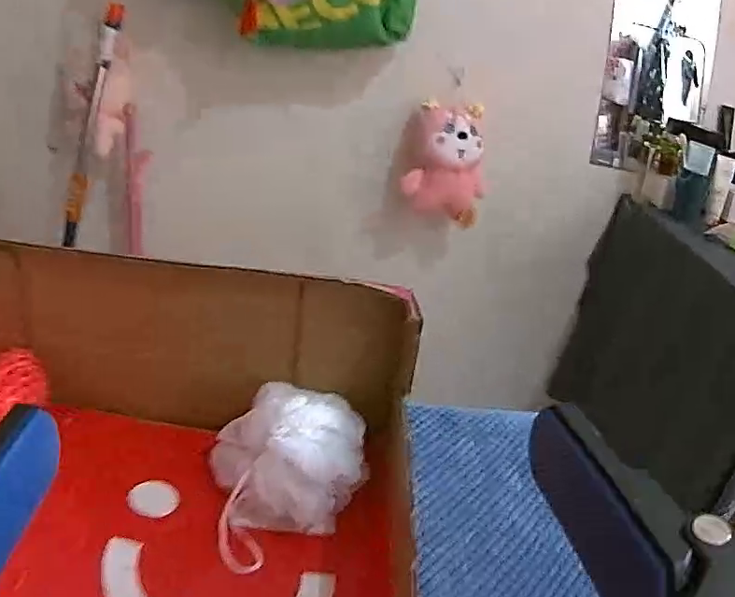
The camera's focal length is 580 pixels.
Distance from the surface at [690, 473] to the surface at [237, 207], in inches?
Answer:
40.2 inches
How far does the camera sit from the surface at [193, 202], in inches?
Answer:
46.6 inches
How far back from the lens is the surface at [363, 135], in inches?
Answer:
44.6 inches
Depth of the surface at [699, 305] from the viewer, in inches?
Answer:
34.0 inches
